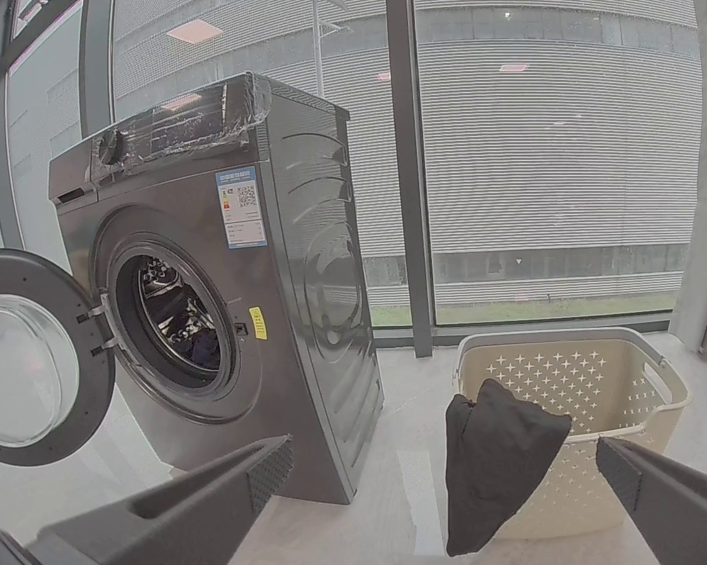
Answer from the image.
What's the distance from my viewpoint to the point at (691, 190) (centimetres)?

Roughly 77.2 cm

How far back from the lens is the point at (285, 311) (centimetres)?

Roughly 49.9 cm

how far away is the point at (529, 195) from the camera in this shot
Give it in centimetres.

Roughly 100.1 cm

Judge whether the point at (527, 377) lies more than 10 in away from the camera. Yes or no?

Yes

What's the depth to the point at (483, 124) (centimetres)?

Roughly 95.9 cm

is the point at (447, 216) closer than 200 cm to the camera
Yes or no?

Yes

